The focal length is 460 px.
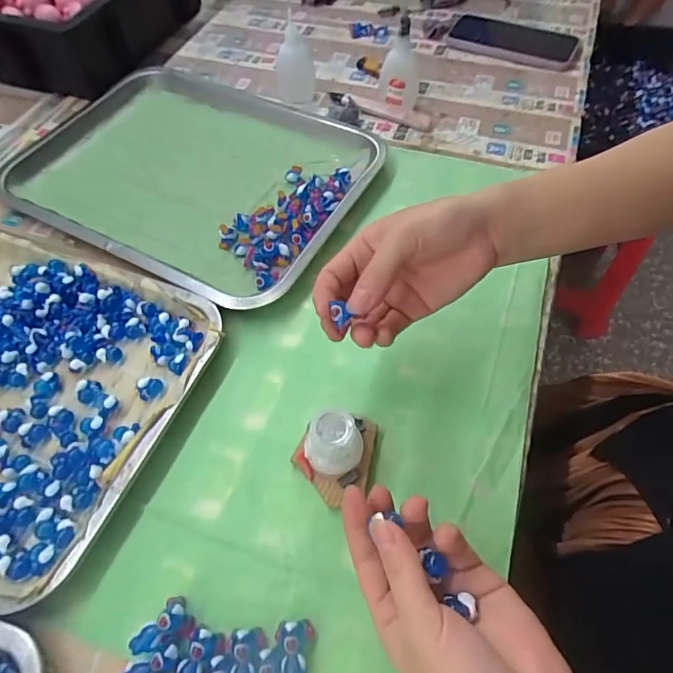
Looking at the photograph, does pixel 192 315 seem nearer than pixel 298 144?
Yes

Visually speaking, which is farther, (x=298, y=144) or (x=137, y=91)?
(x=137, y=91)

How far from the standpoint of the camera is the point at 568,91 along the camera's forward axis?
0.565 metres

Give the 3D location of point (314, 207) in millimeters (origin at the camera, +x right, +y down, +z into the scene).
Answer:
(-21, -121, 437)

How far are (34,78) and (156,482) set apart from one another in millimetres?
562

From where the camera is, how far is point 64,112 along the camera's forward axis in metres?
0.577

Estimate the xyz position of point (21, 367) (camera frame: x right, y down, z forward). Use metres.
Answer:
(-0.248, 0.025, 0.359)

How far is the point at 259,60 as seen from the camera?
644mm

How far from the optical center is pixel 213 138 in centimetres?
53.3

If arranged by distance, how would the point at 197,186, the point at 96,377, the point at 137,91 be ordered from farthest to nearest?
the point at 137,91, the point at 197,186, the point at 96,377

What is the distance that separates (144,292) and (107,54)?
0.391m

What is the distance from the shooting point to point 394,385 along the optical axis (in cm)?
35.0

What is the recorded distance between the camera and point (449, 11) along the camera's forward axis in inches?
27.08

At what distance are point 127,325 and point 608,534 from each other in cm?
39.5

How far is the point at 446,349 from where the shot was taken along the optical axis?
0.367 m

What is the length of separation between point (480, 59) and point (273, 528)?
61.9 centimetres

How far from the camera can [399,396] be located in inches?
13.54

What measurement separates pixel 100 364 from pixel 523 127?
0.506 m

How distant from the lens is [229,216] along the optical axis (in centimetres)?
46.0

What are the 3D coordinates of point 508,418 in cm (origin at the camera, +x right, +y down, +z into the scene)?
(12.4, 6.0, 33.4)

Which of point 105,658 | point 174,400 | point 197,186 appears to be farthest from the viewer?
point 197,186

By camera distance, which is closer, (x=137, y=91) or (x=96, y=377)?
(x=96, y=377)

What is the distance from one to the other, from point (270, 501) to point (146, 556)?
8.3 cm
